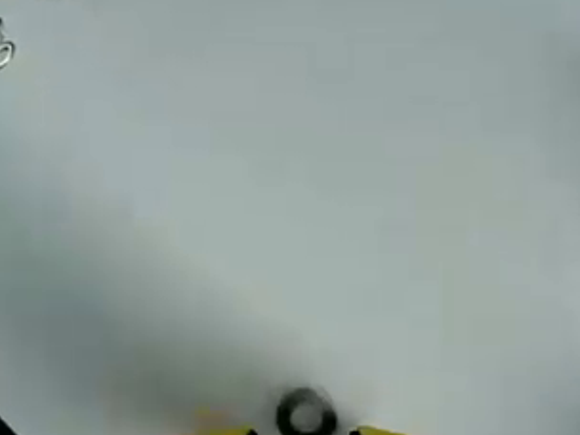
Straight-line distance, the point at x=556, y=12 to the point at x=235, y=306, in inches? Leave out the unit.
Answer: 10.0
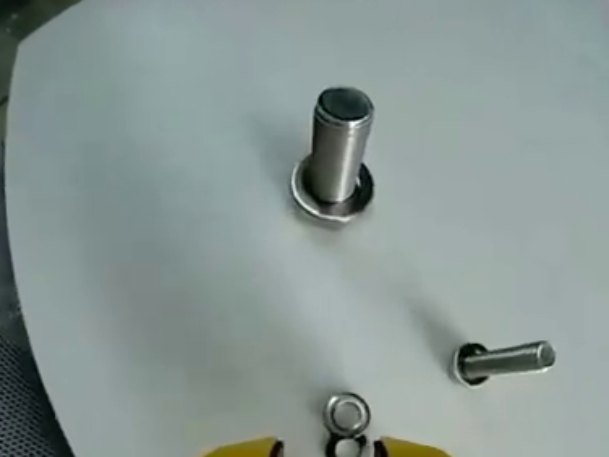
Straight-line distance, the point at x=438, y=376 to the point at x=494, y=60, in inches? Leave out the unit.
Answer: 9.8
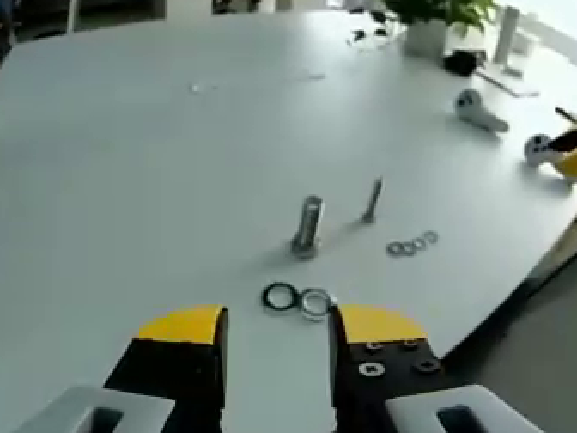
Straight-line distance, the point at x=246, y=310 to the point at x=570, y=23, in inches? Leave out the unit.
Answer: 106.0
